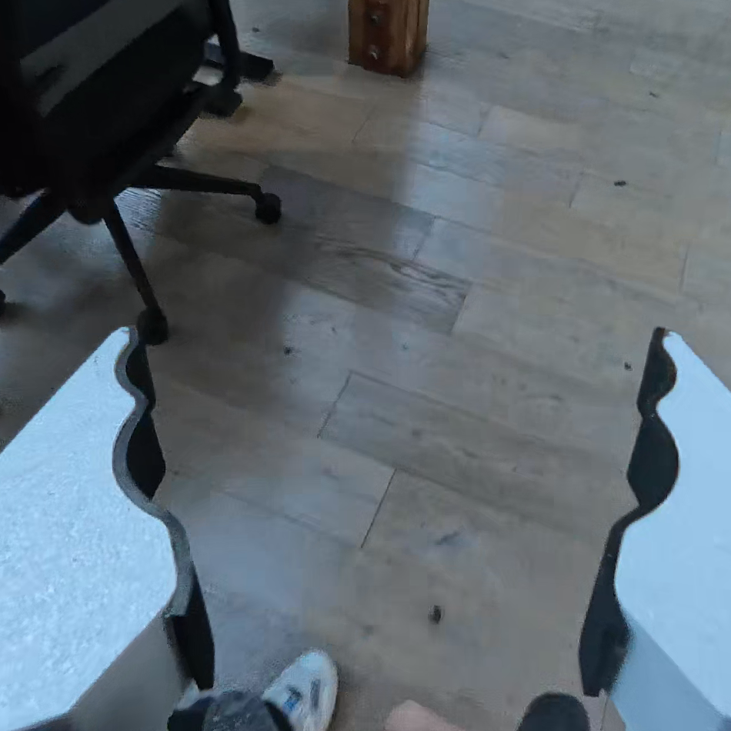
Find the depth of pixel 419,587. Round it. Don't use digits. one hundred five centimetres
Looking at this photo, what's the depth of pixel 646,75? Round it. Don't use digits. one hundred eighty-eight centimetres
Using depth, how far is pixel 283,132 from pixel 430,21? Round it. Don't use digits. seventy-three centimetres
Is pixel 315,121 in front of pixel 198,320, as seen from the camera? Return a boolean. false
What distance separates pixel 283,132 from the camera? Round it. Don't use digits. one hundred seventy centimetres
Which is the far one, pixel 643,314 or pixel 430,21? pixel 430,21
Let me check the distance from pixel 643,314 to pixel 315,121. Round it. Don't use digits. one hundred one centimetres
